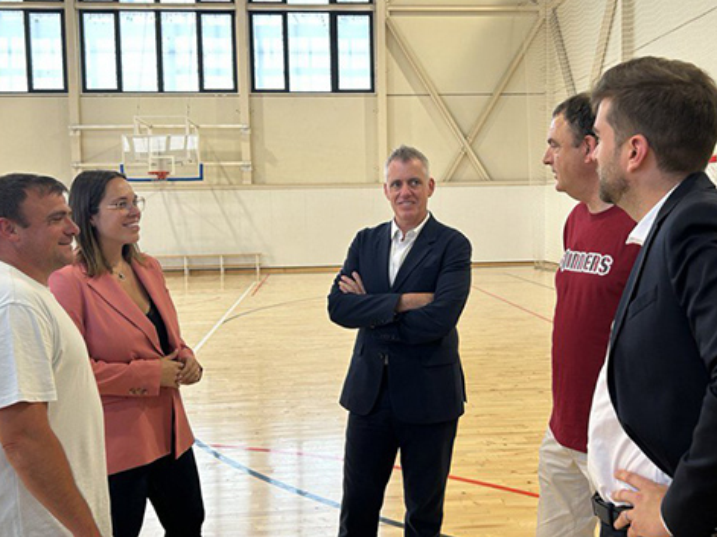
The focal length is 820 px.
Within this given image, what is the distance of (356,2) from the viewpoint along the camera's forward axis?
1985 cm

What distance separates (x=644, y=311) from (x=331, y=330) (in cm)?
955

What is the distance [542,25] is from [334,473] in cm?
1677

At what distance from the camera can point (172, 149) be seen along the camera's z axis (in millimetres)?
18681

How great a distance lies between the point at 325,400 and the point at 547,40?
14.7 meters

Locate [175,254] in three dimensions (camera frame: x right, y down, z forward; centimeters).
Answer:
(-431, -31, 1965)

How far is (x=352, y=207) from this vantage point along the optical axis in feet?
65.3

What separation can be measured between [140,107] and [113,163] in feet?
4.78

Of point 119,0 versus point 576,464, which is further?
point 119,0

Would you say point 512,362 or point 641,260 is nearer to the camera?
point 641,260

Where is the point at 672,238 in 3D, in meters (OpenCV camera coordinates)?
(0.52, -0.05, 1.36)

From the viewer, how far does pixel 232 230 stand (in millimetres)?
19862

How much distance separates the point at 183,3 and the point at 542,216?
383 inches

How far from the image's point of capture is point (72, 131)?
19129 millimetres

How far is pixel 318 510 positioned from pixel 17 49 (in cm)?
1790

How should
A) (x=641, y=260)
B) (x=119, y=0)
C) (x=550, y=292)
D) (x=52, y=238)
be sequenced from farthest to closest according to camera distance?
(x=119, y=0), (x=550, y=292), (x=52, y=238), (x=641, y=260)

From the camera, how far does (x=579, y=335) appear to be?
242cm

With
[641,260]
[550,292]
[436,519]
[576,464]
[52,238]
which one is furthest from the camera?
[550,292]

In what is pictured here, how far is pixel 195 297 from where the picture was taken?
1499cm

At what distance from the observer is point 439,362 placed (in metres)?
3.02

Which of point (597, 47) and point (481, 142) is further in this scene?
point (481, 142)

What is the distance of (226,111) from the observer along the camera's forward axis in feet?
64.4

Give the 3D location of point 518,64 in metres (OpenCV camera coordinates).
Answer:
(3.80, -4.83, 19.72)
